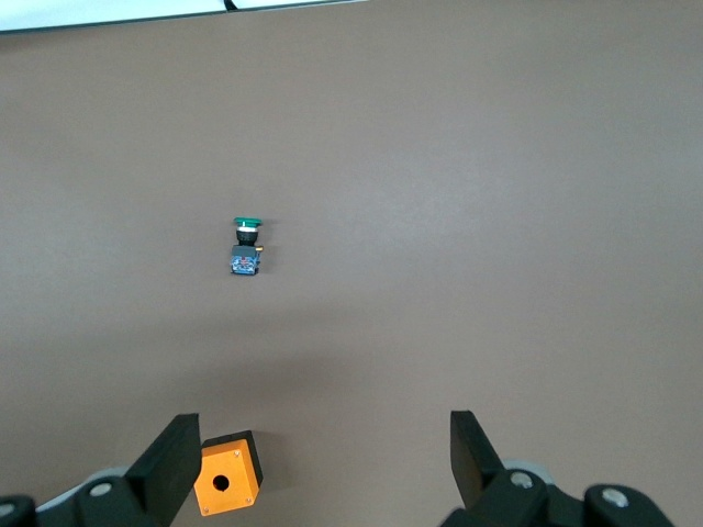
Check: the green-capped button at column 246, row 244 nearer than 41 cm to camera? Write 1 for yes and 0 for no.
0
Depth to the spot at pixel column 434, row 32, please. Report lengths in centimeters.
Its depth is about 59.8 cm.
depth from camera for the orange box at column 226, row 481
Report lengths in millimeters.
The camera is 565 mm from the orange box at column 226, row 481.
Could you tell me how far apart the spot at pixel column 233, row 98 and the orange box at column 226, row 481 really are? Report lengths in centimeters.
roughly 52.9 cm
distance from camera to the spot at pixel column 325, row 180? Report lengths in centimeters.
Approximately 60.8 cm.
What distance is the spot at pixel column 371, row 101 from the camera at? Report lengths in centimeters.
Around 60.3 cm.
